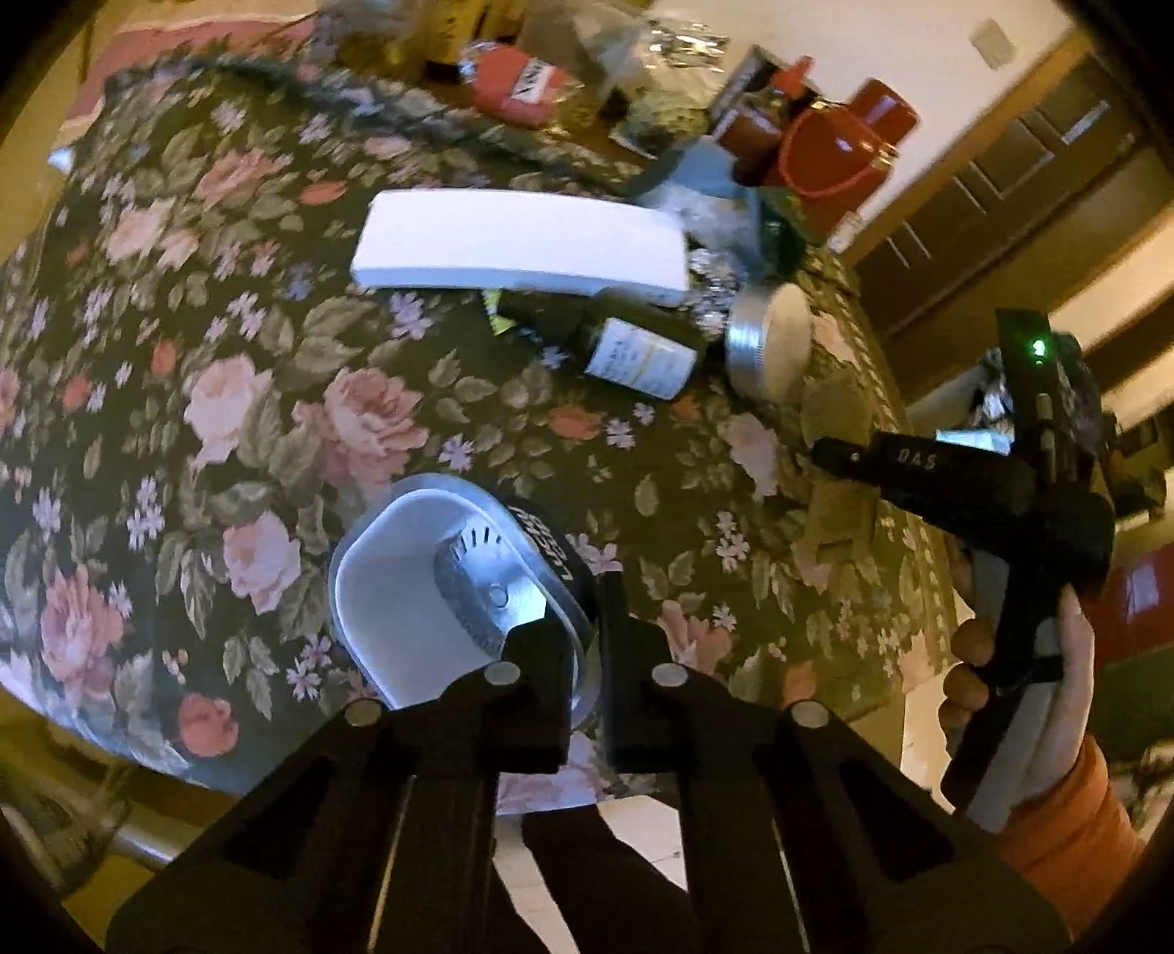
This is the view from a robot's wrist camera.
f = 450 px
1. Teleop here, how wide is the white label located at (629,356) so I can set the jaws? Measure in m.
0.025m
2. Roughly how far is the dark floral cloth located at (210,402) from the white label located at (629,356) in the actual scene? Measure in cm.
17.6cm
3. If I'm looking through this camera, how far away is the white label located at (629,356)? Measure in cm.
17.9cm
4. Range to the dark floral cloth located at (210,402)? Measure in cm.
13.2cm
